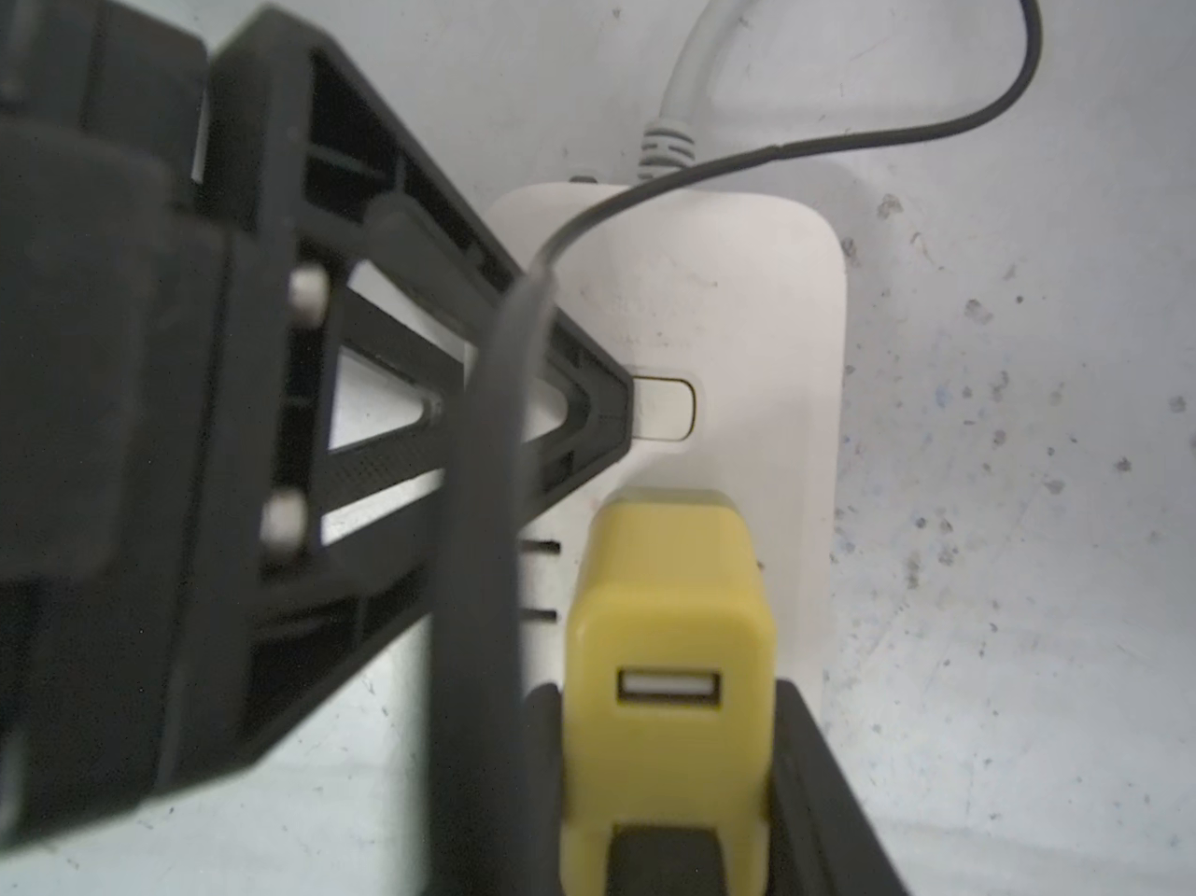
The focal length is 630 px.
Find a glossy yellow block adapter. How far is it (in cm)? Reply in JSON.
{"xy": [670, 601], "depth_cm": 7.3}
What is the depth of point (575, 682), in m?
0.073
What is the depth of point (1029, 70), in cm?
14.7
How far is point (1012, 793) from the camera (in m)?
0.152
